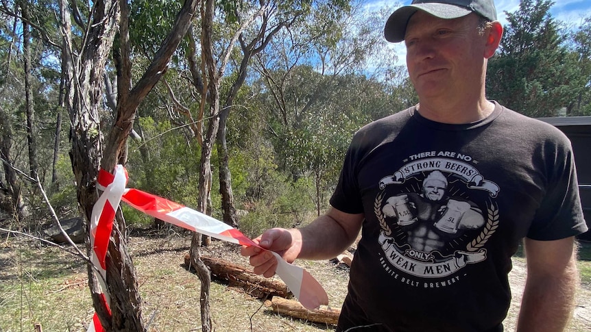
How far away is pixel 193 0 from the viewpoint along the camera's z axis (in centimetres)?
143

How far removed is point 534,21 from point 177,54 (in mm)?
19751

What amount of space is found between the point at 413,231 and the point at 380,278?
0.22 metres

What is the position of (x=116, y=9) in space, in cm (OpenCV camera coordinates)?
(-72, -63, 143)

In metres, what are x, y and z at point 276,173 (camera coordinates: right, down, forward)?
(-0.57, 0.23, 10.66)

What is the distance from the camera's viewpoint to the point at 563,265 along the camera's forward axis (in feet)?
3.87

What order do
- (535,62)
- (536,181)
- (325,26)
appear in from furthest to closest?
(535,62)
(325,26)
(536,181)

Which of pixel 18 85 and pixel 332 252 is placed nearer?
pixel 332 252

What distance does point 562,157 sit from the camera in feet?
3.86

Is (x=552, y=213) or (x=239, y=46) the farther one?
(x=239, y=46)

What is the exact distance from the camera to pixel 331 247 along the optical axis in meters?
1.58

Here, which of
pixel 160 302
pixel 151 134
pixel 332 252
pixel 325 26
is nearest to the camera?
pixel 332 252

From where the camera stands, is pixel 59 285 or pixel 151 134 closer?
pixel 59 285

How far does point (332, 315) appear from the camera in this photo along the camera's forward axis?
13.4ft

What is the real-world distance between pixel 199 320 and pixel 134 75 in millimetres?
5931

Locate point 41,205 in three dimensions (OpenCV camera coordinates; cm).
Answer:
(-514, 80, 719)

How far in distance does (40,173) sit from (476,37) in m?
13.0

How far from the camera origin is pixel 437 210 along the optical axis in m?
1.26

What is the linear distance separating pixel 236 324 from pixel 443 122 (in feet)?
11.8

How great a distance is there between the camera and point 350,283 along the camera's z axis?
5.02 feet

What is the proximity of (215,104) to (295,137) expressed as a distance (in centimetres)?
548

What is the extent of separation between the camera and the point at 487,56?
1322 millimetres

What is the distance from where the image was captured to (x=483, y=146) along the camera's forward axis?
125cm
